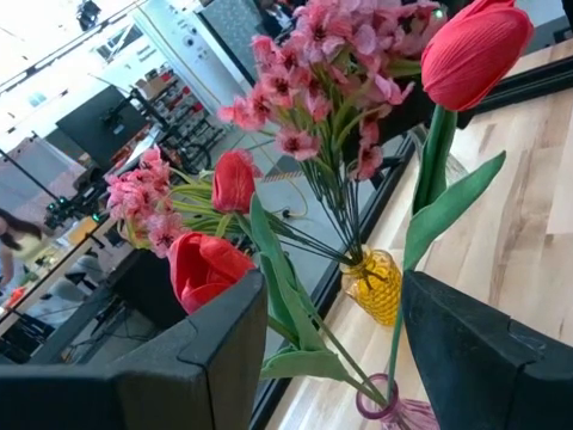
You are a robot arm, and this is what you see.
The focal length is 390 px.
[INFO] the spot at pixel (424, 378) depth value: 0.09 m.
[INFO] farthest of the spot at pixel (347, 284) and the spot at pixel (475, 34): The spot at pixel (347, 284).
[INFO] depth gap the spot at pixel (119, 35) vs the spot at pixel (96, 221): 2.27 m.
